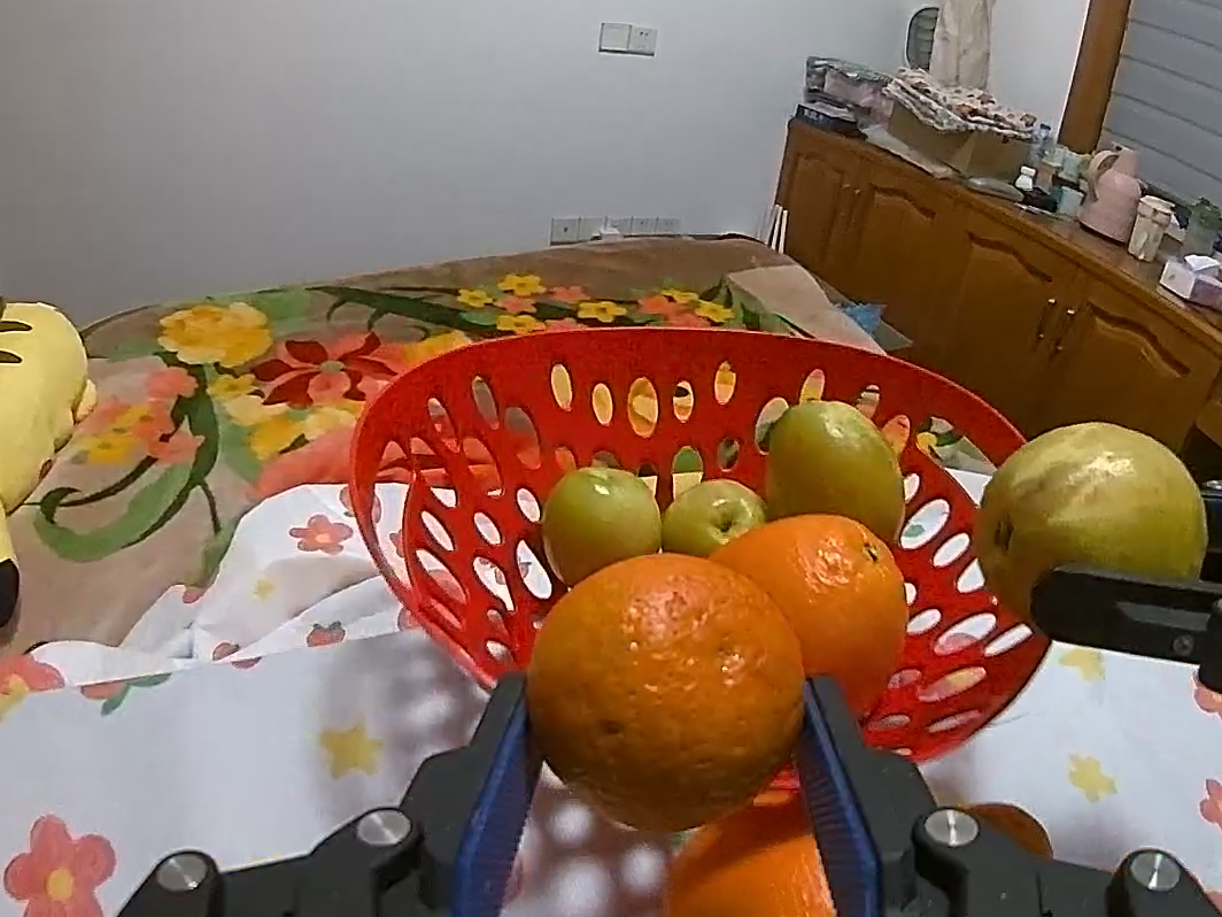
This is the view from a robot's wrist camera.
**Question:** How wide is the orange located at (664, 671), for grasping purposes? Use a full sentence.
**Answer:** In reality, the orange located at (664, 671) is 1.7 in wide.

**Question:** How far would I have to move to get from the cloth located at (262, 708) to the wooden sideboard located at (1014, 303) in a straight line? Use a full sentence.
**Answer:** As the crow flies, the cloth located at (262, 708) to the wooden sideboard located at (1014, 303) is 64.1 in.

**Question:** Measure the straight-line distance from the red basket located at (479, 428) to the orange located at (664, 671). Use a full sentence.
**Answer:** The 3D distance between the red basket located at (479, 428) and the orange located at (664, 671) comes to 7.8 in.

